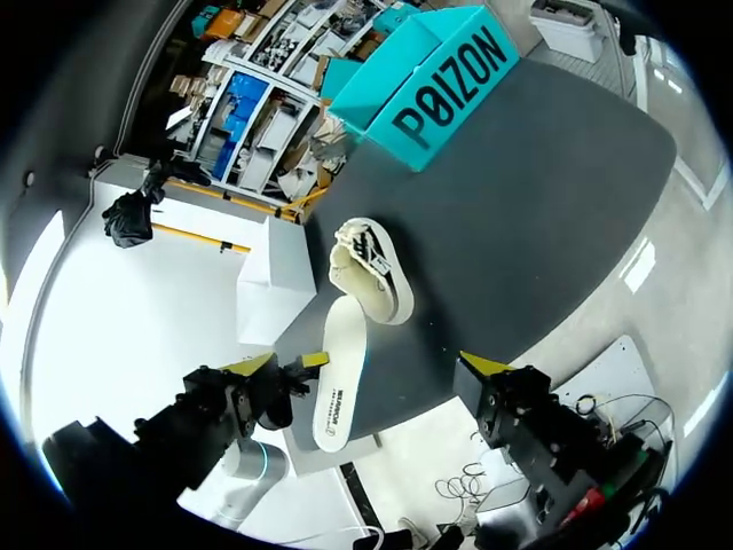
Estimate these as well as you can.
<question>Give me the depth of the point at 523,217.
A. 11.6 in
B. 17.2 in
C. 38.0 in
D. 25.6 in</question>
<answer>A</answer>
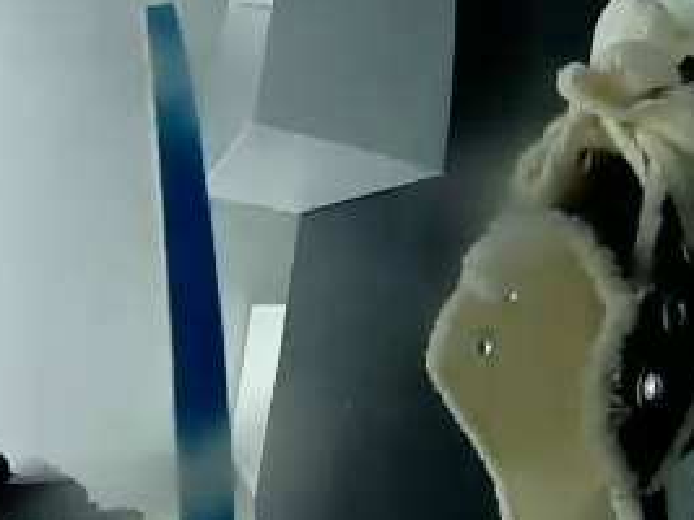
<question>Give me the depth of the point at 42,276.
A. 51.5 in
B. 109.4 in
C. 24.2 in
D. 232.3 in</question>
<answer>A</answer>
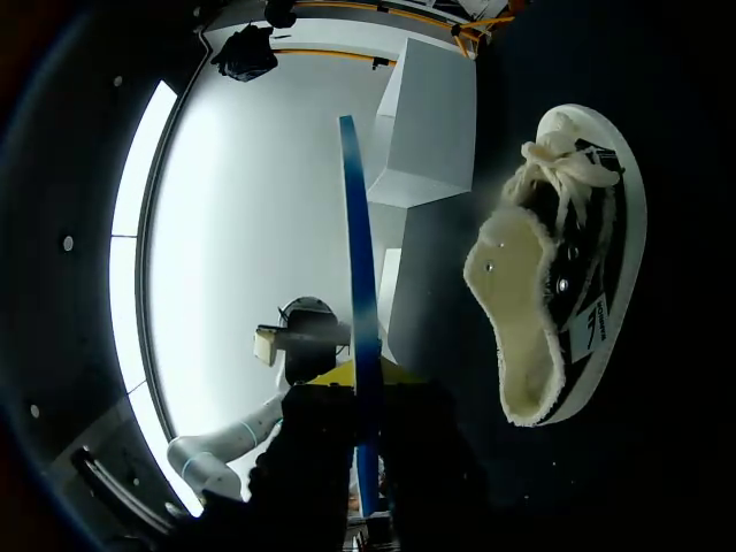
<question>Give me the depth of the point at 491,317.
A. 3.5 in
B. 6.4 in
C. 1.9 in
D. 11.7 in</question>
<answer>B</answer>
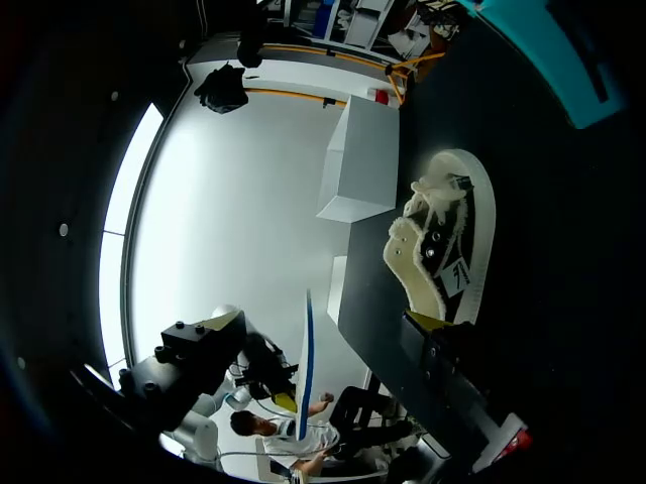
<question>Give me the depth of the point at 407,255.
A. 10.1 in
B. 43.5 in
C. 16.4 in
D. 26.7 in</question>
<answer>A</answer>
